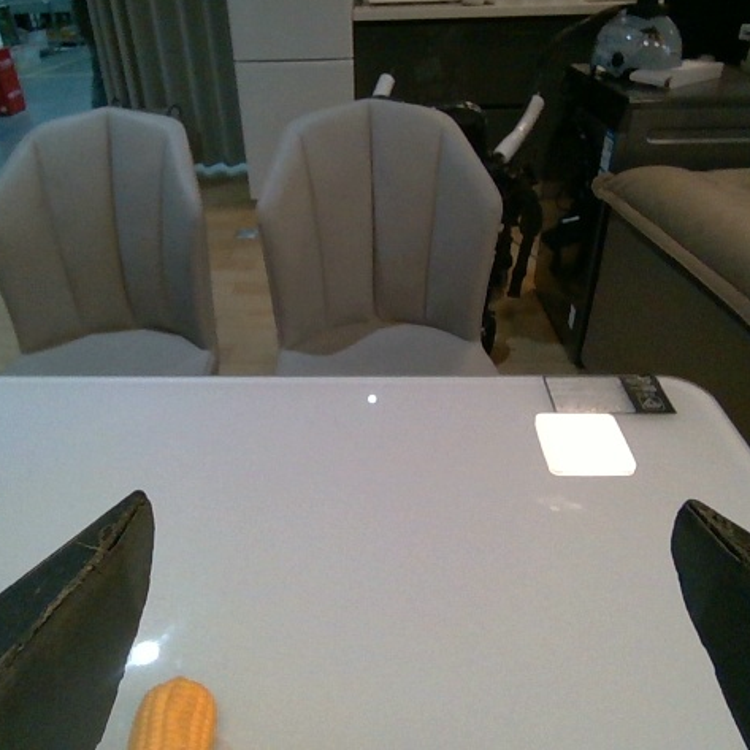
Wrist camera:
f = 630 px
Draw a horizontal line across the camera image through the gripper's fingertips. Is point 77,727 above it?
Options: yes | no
no
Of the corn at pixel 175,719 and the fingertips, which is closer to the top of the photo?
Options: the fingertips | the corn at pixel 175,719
the fingertips
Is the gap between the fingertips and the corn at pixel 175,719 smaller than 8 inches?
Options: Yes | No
No
